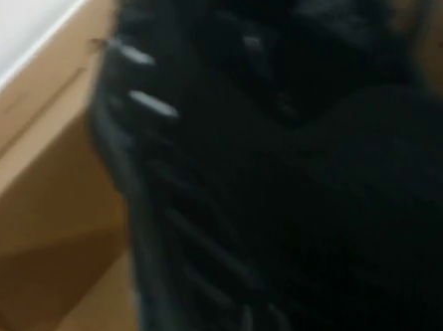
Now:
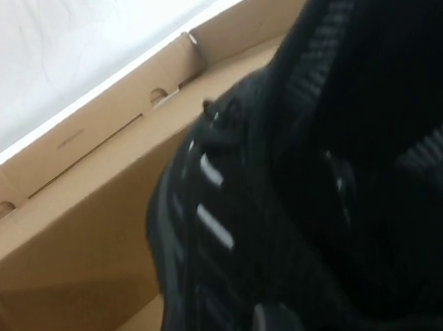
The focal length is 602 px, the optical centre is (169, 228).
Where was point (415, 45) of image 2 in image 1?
out of view
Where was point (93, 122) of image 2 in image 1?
[35, 82]
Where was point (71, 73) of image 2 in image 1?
[5, 34]
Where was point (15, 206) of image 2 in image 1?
out of view
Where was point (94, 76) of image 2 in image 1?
[29, 34]
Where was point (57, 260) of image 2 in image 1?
[19, 225]
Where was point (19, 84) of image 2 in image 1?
out of view
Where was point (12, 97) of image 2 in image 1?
out of view
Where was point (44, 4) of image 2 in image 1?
out of view
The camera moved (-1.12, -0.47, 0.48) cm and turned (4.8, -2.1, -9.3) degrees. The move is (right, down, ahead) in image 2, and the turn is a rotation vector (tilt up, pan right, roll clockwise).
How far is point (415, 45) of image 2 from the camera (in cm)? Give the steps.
In image 1: out of view, so can't triangulate
Depth ≈ 13.4 cm
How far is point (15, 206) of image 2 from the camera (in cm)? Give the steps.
In image 1: out of view, so can't triangulate
Depth ≈ 57.5 cm
